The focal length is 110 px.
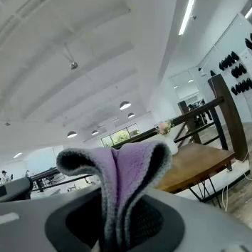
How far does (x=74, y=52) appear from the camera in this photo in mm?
3131

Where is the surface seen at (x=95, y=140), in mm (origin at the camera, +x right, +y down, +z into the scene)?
(-2258, 1082, 7785)

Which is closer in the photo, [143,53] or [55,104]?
[143,53]

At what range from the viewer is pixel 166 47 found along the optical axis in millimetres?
1888

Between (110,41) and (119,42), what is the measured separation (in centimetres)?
34.9

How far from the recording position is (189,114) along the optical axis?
1331 millimetres

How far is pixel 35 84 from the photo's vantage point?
134.91 inches

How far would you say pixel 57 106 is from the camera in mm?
5463

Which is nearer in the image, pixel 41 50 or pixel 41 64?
pixel 41 50

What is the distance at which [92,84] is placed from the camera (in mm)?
5214

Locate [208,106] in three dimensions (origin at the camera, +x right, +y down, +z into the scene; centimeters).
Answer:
(114.4, -28.5, 131.8)

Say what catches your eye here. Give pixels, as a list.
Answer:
- cloth (121, 167)

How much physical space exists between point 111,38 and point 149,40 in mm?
1612

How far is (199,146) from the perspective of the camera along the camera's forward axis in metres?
1.032

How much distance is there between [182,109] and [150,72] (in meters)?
1.764

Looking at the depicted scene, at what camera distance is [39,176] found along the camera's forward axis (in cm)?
169.6

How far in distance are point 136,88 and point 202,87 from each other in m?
4.103
